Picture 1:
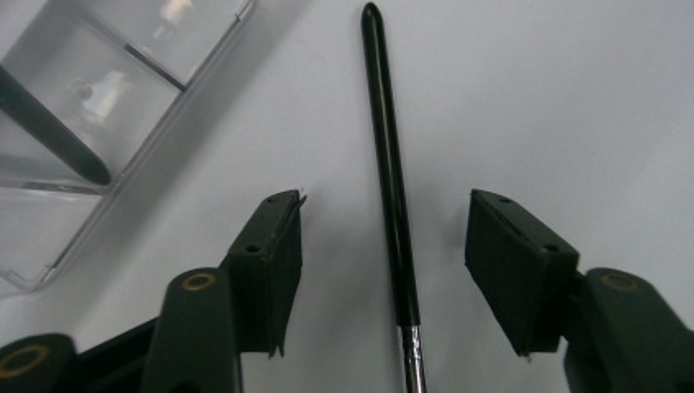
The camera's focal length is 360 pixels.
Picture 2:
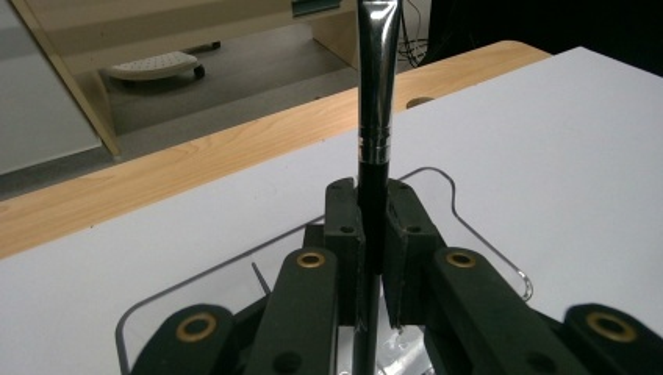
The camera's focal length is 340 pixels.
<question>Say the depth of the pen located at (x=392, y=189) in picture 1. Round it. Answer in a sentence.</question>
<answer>From the look of it, the pen located at (x=392, y=189) in picture 1 is 11 centimeters from the camera.</answer>
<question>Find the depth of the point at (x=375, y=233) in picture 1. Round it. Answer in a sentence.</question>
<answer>The camera sees the point at (x=375, y=233) in picture 1 at a depth of 11 centimeters.</answer>
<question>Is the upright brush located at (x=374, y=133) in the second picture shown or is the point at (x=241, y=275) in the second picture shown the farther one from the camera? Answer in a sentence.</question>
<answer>Given the upright brush located at (x=374, y=133) in the second picture shown and the point at (x=241, y=275) in the second picture shown, the farther one from the lens is the point at (x=241, y=275) in the second picture shown.</answer>
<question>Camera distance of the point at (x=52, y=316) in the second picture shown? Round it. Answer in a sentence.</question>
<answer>The estimated depth of the point at (x=52, y=316) in the second picture shown from the camera is 21 centimeters.</answer>
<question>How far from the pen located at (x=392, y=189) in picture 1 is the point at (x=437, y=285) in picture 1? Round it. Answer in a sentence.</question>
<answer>The distance separating the point at (x=437, y=285) in picture 1 and the pen located at (x=392, y=189) in picture 1 is roughly 3 centimeters.</answer>
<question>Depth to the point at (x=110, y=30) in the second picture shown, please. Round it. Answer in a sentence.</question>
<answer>From the look of it, the point at (x=110, y=30) in the second picture shown is 104 centimeters from the camera.</answer>
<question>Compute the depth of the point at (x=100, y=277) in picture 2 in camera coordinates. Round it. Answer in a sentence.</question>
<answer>The estimated depth of the point at (x=100, y=277) in picture 2 from the camera is 22 centimeters.</answer>
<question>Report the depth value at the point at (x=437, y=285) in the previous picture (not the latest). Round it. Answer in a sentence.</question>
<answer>Seen from the camera, the point at (x=437, y=285) in the previous picture (not the latest) lies at a depth of 11 centimeters.</answer>
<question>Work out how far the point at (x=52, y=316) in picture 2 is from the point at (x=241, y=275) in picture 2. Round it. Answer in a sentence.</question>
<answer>Taking depth into account, the point at (x=52, y=316) in picture 2 and the point at (x=241, y=275) in picture 2 are 12 centimeters apart.</answer>
